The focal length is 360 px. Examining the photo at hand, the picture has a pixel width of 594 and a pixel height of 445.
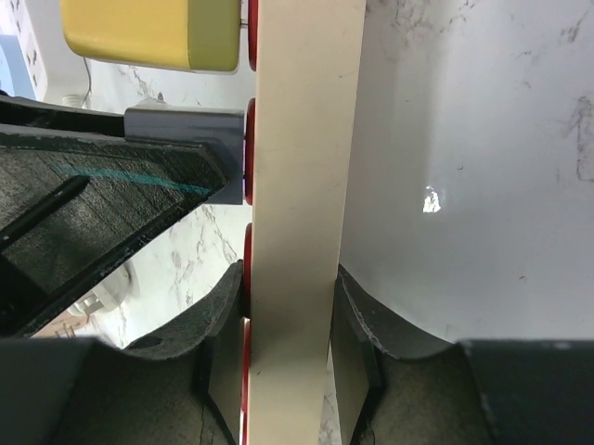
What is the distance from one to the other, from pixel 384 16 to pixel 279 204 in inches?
2.99

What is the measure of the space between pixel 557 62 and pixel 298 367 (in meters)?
0.121

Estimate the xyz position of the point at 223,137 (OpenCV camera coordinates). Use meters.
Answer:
(-0.022, -0.026, 0.109)

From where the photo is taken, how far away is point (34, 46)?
0.285 meters

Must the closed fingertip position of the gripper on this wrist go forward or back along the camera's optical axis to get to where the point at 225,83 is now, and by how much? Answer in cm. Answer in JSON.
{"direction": "forward", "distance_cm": 3.7}

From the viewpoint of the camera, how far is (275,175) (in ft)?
0.349

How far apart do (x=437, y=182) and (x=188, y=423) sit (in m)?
0.102

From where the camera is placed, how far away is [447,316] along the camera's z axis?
12.9 centimetres

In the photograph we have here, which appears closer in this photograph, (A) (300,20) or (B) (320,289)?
(A) (300,20)

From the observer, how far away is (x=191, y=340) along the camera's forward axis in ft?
0.250

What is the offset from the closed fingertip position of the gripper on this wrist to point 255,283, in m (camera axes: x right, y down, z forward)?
(-0.011, -0.001, -0.032)

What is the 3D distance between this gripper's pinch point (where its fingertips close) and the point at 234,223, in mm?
67

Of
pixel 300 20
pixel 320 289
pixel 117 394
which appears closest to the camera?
pixel 117 394

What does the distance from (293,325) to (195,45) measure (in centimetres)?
9.1

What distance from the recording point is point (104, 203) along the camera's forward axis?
0.099m

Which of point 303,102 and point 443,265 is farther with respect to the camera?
point 443,265

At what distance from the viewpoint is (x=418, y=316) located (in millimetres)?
137

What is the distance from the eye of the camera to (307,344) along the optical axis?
0.413ft

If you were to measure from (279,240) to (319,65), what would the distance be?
5.2 centimetres

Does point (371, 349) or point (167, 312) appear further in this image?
point (167, 312)

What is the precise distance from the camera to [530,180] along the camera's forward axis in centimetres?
10.4

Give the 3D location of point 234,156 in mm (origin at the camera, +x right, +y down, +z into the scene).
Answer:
(-19, -20, 111)

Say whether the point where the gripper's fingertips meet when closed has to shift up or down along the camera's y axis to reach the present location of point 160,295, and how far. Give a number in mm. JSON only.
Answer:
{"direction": "down", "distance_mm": 37}

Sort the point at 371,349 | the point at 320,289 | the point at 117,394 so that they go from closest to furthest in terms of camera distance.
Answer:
the point at 117,394
the point at 371,349
the point at 320,289

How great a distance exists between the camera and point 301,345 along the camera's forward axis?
0.126m

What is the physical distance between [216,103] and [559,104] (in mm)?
153

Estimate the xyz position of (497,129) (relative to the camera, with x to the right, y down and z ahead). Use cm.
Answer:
(6.0, -2.8, 10.7)
